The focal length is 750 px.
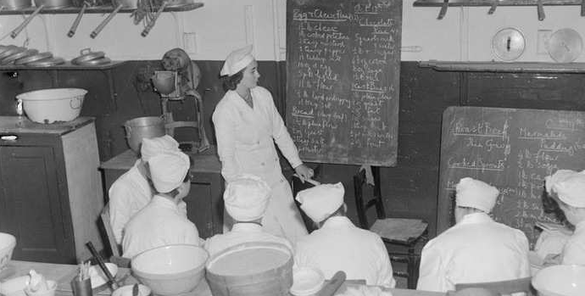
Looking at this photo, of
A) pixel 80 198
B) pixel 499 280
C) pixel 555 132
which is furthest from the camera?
pixel 80 198

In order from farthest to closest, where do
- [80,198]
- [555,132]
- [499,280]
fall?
[80,198]
[555,132]
[499,280]

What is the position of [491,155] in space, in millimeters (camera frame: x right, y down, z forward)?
(1375, 53, 5185)

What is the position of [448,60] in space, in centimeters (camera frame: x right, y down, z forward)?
(111, -62, 536)

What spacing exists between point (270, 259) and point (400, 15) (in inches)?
123

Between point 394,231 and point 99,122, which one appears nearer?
point 394,231

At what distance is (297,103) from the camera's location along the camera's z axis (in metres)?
5.73

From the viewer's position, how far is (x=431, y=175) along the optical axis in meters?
5.63

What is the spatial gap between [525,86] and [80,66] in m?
3.40

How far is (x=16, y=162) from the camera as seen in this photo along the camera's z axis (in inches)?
229

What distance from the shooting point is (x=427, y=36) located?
5377mm

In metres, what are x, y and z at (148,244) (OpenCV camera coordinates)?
(-0.66, 0.45, 3.45)

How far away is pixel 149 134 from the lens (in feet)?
18.5

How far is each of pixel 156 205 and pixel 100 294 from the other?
674 millimetres

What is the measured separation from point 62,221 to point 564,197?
3.88 m

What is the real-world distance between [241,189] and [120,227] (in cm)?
121

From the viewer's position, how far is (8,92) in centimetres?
649

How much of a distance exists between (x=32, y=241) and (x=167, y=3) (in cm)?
217

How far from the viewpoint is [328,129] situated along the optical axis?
5.70m

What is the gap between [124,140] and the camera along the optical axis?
6.31 metres

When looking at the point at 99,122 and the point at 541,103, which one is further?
the point at 99,122

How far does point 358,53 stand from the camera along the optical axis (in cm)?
549
